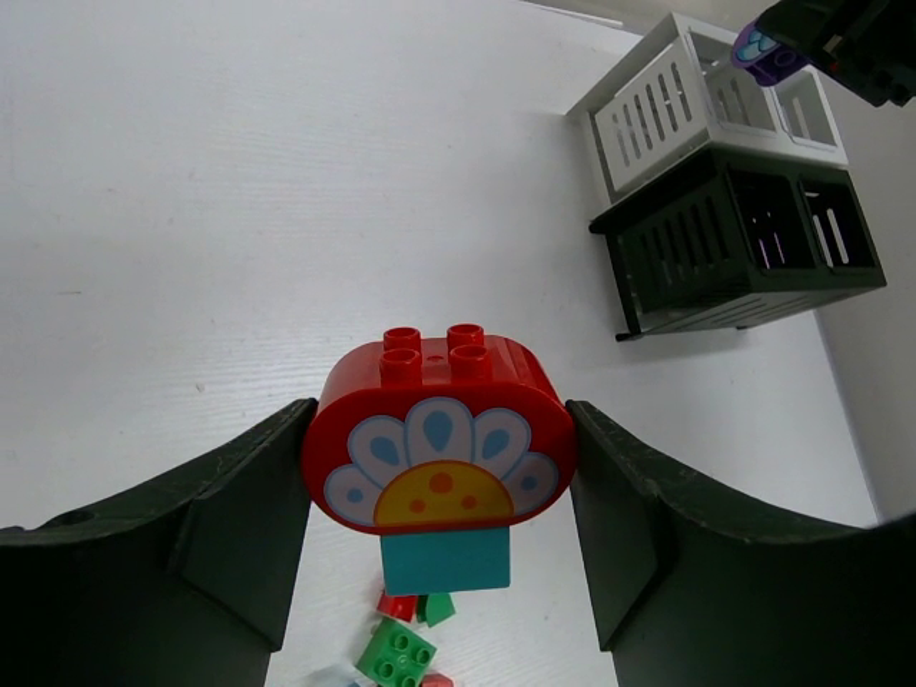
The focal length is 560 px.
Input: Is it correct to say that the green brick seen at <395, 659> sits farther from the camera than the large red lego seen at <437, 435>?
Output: yes
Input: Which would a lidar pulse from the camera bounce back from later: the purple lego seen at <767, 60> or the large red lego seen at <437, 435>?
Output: the purple lego
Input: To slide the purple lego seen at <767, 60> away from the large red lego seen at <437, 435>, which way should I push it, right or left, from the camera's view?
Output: right
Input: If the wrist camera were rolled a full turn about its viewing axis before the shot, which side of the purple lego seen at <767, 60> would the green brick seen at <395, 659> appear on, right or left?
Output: left
